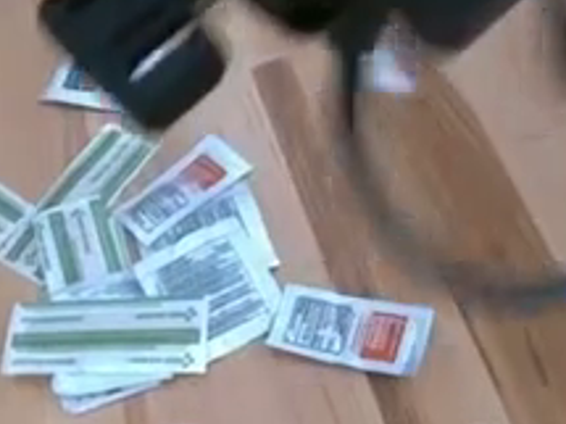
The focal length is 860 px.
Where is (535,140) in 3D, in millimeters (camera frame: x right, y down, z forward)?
(110, -30, 382)

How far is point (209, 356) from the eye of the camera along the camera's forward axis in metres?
0.348

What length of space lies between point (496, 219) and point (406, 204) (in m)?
0.039

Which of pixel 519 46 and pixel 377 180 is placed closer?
pixel 377 180

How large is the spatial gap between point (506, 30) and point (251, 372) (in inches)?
8.16

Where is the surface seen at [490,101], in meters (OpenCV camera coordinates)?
(0.094, -0.049, 0.399)

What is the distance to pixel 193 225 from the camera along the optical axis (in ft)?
1.266

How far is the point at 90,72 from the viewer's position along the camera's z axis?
236 millimetres

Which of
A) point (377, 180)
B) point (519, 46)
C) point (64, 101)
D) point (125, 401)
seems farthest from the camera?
point (64, 101)

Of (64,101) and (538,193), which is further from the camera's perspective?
(64,101)

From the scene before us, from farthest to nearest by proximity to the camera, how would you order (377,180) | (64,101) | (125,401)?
(64,101) > (377,180) > (125,401)

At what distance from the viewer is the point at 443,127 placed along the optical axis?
0.395m

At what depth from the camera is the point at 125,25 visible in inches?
9.34

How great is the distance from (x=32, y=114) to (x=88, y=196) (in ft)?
0.226

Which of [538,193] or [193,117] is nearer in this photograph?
[538,193]

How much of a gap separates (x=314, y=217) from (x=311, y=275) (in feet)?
0.098

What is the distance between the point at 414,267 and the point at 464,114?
0.083 meters

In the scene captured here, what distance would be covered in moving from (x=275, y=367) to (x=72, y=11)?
163 mm

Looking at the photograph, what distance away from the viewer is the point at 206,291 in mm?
362

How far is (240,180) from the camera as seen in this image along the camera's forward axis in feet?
1.309

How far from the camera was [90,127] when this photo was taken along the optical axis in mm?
436

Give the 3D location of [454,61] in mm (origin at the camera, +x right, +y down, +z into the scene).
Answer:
(80, -70, 416)

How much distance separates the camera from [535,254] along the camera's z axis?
350 mm
